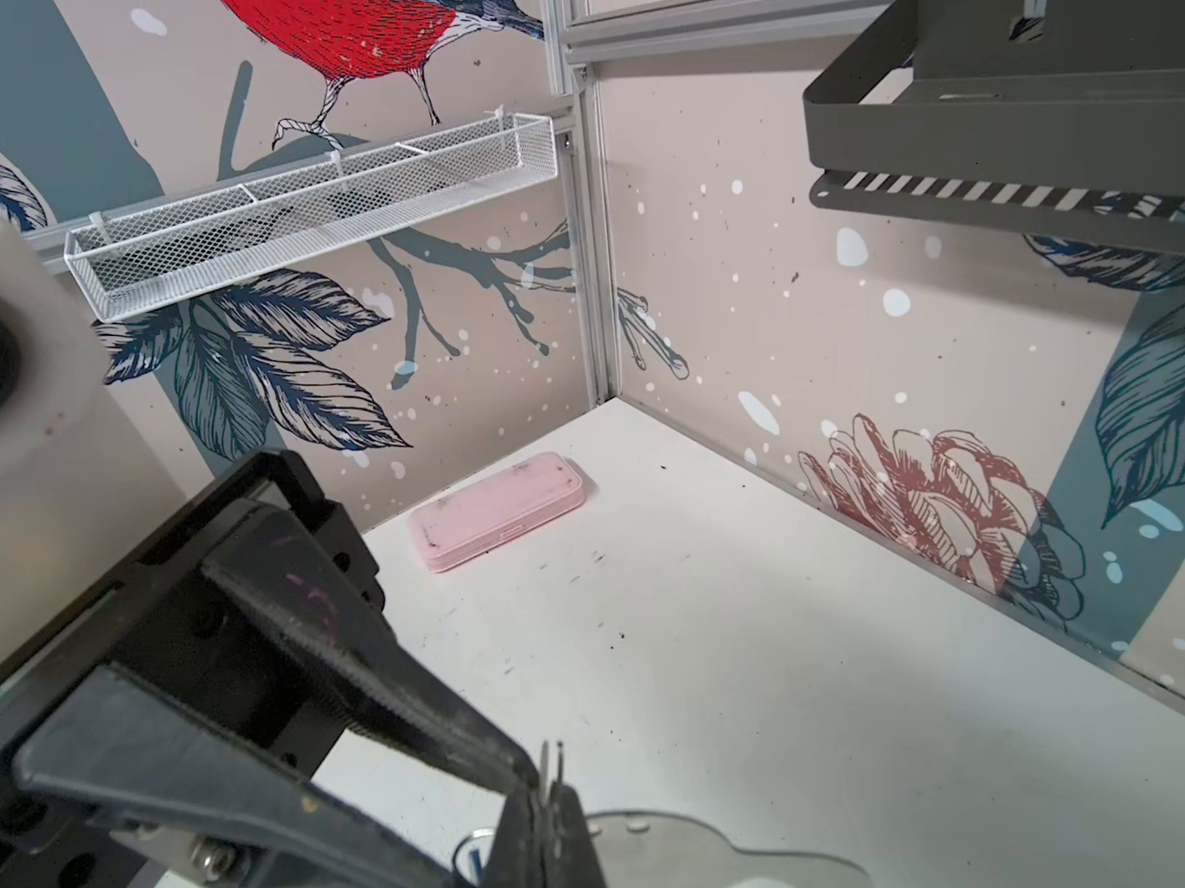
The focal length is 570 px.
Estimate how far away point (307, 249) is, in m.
0.517
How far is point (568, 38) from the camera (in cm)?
62.7
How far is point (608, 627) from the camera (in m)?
0.541
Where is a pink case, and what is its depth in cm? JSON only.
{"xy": [497, 508], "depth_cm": 65.8}
